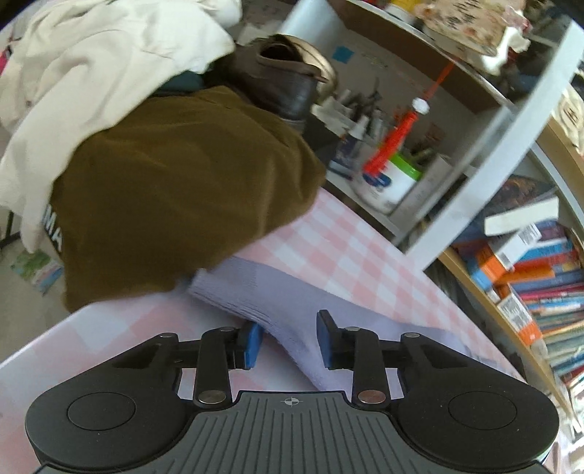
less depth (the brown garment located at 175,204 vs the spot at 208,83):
brown garment located at 175,204
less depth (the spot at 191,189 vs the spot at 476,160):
spot at 191,189
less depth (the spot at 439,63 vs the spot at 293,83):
spot at 293,83
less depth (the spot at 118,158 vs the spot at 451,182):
spot at 118,158
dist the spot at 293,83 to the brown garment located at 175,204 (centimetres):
18
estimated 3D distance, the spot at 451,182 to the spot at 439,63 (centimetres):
24
